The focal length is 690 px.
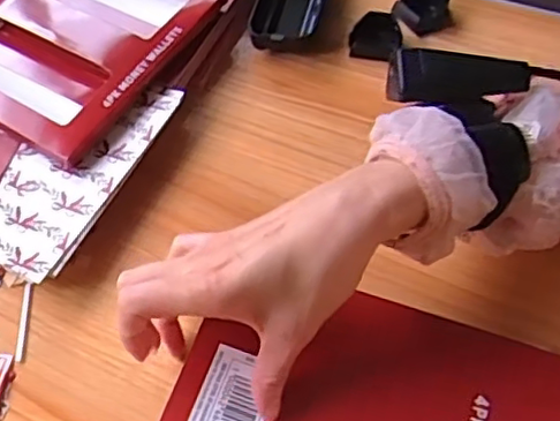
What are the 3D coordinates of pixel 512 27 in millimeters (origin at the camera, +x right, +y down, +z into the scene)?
(176, -142, 589)

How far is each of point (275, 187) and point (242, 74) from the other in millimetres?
116

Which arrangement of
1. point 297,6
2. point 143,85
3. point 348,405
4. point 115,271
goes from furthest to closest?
point 297,6 > point 143,85 > point 115,271 > point 348,405

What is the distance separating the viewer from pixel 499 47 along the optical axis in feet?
1.92

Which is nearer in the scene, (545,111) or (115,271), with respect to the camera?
(545,111)

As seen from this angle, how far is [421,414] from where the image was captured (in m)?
0.39

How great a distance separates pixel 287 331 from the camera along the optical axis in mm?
364

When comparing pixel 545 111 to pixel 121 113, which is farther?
pixel 121 113

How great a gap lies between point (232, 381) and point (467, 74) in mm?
216

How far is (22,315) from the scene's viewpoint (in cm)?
44.1

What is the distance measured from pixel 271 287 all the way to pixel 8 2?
1.232ft

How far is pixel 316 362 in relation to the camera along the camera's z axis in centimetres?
40.5

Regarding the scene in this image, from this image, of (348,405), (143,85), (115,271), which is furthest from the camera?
(143,85)

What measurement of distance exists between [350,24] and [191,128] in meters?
0.16

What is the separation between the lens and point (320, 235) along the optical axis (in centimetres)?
35.3

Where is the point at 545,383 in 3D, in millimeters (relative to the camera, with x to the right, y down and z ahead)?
(144, 96, 407)

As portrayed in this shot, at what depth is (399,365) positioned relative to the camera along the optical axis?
406 millimetres

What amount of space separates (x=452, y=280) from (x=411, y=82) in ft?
0.43

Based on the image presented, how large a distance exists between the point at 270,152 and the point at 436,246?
0.545 feet

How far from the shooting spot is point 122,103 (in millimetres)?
502

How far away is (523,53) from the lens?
1.902 ft

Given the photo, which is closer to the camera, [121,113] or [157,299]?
[157,299]

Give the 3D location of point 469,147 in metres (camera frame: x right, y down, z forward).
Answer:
(0.092, -0.031, 0.369)
